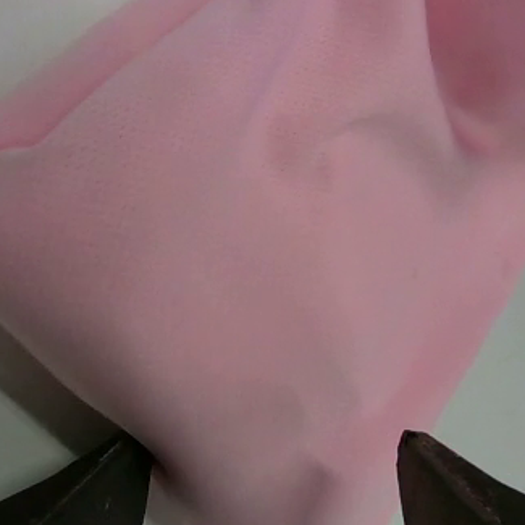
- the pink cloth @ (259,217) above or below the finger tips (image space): Above.
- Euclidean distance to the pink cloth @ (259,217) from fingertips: 5.2 cm.
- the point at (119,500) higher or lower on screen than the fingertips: Lower.
